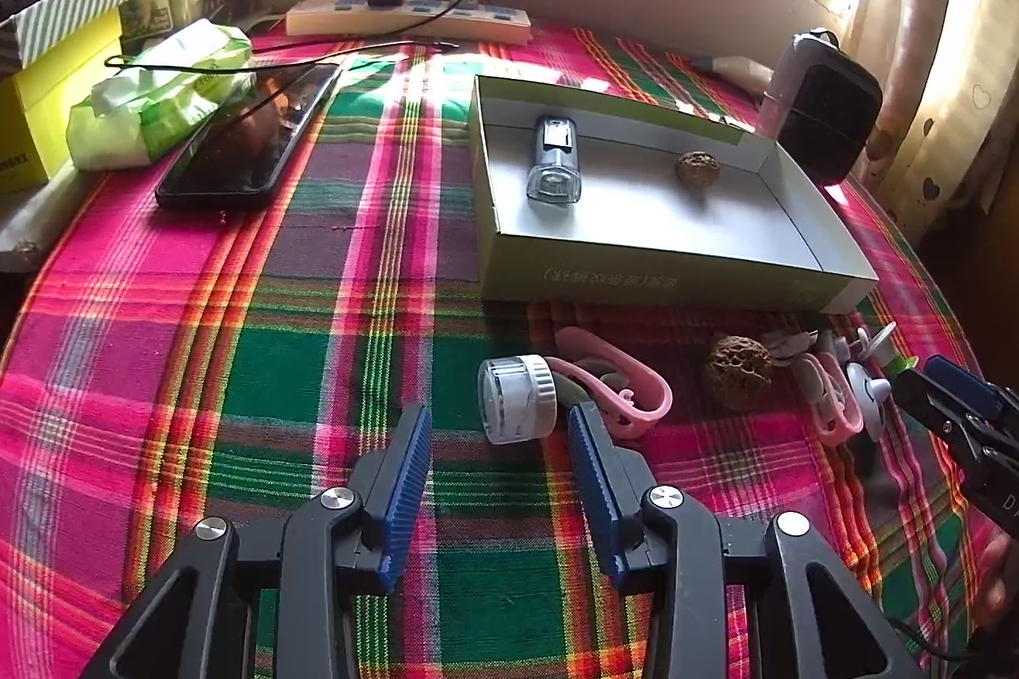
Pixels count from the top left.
> After a horizontal flip of the picture, would the small flashlight at pixel x=552, y=182 sit further to the right or left than the walnut at pixel x=737, y=370?
A: left B: right
B
> Of the left or right border of the picture, which does the walnut at pixel x=737, y=370 sit nearer to?
A: left B: right
B
